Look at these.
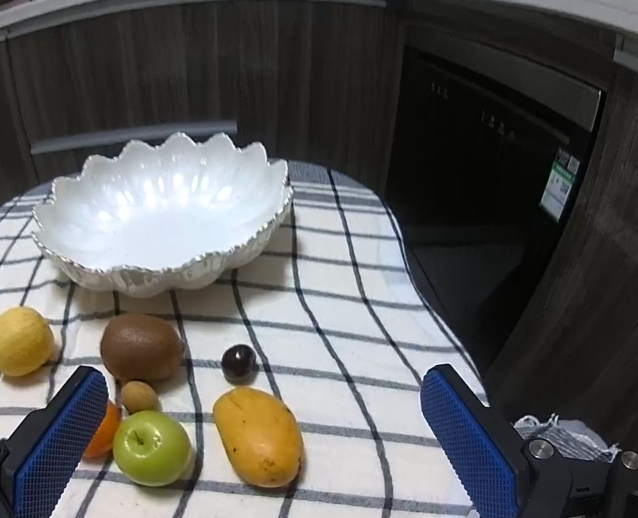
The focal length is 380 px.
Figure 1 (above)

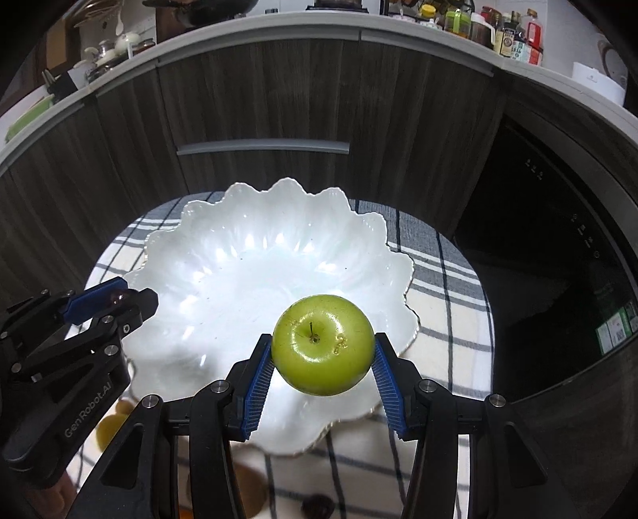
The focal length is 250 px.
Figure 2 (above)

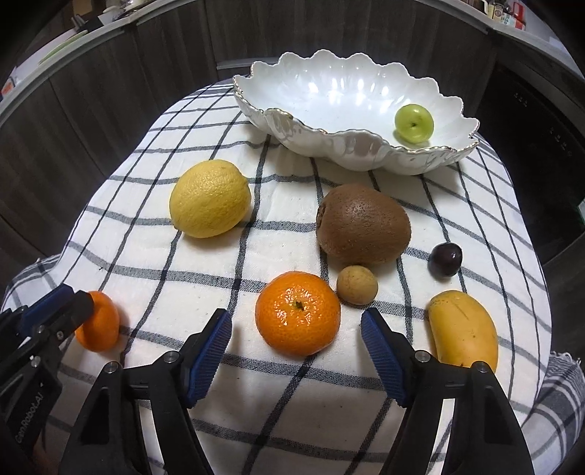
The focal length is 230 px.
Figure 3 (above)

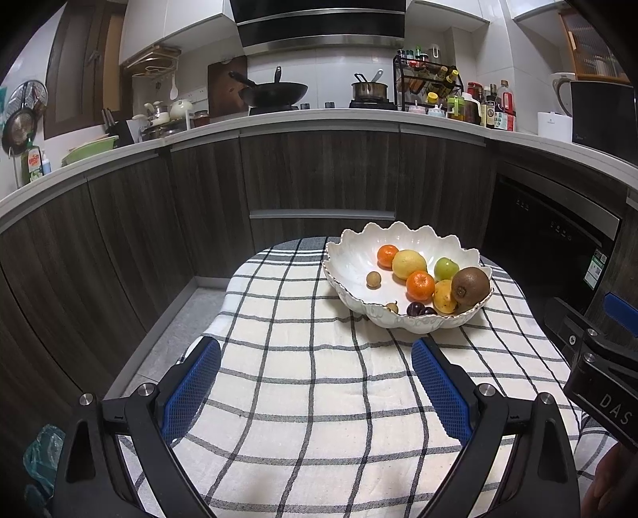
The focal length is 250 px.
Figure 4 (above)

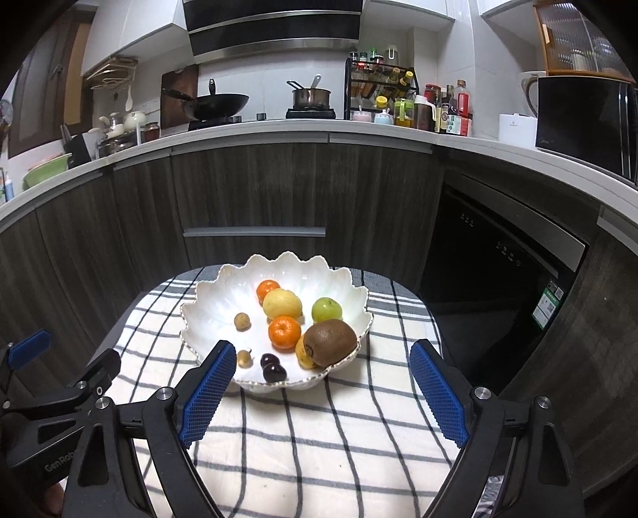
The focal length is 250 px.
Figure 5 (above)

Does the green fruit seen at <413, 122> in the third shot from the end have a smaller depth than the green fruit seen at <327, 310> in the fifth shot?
yes
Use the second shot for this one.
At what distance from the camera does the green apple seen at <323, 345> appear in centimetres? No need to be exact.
roughly 10 cm
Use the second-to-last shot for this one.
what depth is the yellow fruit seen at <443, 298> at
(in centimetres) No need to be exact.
roughly 33 cm
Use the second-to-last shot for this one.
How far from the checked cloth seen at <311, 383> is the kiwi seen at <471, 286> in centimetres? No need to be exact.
roughly 24 cm
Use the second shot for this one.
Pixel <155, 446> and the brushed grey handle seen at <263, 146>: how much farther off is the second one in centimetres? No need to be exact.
roughly 61 cm
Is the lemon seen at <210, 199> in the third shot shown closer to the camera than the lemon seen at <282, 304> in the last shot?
yes
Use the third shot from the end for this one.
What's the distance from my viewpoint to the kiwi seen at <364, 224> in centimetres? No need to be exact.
roughly 12 cm
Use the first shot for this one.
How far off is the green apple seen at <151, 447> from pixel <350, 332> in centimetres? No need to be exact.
roughly 19 cm
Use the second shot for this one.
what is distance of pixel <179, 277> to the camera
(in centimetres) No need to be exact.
roughly 25 cm
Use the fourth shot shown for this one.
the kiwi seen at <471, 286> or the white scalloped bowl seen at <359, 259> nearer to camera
the kiwi
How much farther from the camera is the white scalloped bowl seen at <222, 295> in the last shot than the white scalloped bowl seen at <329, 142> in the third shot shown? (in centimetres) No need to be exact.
26 cm
